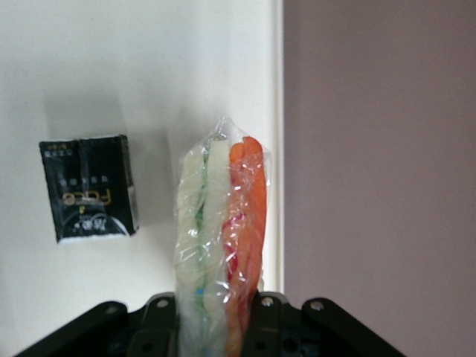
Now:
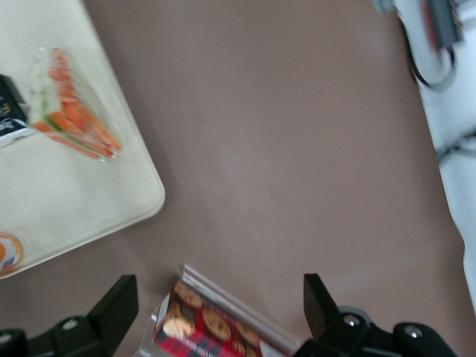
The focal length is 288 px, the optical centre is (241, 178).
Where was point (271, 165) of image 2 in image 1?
out of view
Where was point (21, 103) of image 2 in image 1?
[130, 186]
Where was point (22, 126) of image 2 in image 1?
[120, 231]
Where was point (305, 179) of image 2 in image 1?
out of view
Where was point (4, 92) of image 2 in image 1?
[112, 170]
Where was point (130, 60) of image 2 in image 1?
[307, 163]
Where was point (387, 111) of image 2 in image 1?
out of view
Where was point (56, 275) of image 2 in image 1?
out of view
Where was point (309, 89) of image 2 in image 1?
out of view
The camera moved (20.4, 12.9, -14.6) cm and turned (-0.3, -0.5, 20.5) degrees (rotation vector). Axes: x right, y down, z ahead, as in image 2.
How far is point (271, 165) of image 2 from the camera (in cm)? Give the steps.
In image 1: out of view, so can't triangulate
Depth by eye: about 44.1 cm
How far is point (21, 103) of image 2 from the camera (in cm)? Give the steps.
In image 1: (130, 186)
Lens distortion: small
Without the rotation = (130, 186) rotated by (0.3, 0.5, -20.5) degrees = (142, 222)
Shift in x = 142 - 21 = 121 px
Pixels from centre = 142 - 241 = -99 px
Depth = (focal length * move right - pixels from centre * move ahead) / shift = (288 * 20.4 - (-99) * (-14.6)) / 121 = (5875.2 - 1445.4) / 121 = 4429.8 / 121 = 36.6 cm
